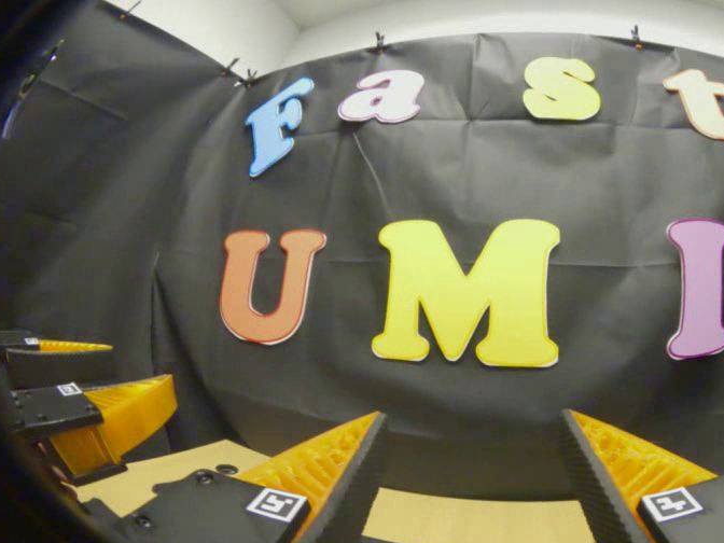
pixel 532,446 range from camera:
50 centimeters
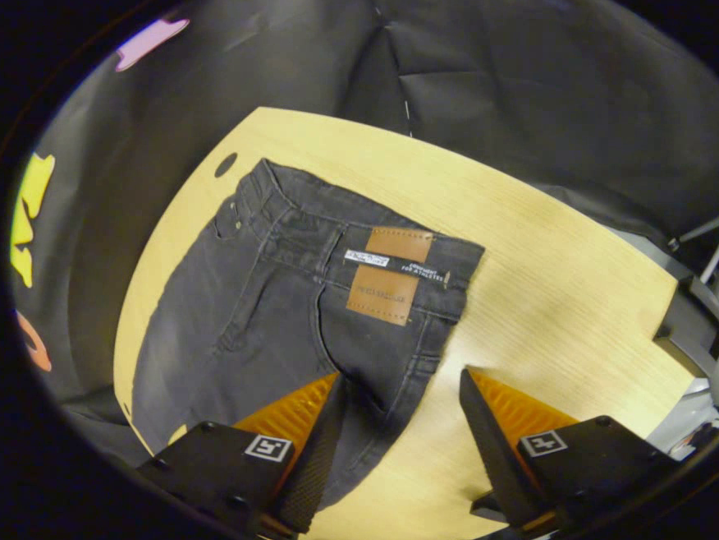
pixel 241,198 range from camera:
28 centimeters
